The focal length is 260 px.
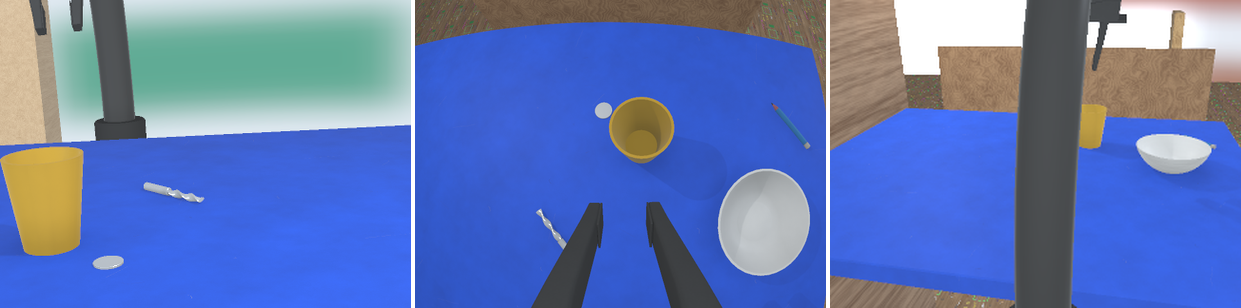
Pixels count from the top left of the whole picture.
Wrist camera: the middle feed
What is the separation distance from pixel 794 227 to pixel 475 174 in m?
0.479

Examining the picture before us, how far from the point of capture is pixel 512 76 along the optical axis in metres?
0.402

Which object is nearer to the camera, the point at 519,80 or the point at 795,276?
the point at 795,276

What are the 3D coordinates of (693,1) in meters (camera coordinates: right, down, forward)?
(0.215, -0.453, 0.661)

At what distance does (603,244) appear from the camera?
1.095 feet

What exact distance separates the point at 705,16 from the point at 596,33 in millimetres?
495

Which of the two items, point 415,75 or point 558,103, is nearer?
point 558,103

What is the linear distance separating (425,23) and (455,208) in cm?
214.5

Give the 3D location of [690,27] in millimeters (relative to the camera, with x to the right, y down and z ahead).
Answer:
(119, -217, 399)

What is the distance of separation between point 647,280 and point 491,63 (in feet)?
1.433

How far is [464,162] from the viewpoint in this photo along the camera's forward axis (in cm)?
37.5

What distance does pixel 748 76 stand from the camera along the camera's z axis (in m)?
0.372

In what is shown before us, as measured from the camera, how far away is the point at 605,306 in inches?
12.36

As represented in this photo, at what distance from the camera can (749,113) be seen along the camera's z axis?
1.176 feet

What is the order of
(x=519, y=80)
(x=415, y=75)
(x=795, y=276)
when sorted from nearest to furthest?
(x=795, y=276) < (x=519, y=80) < (x=415, y=75)

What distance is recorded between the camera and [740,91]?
1.205ft

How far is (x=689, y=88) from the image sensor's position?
374 millimetres
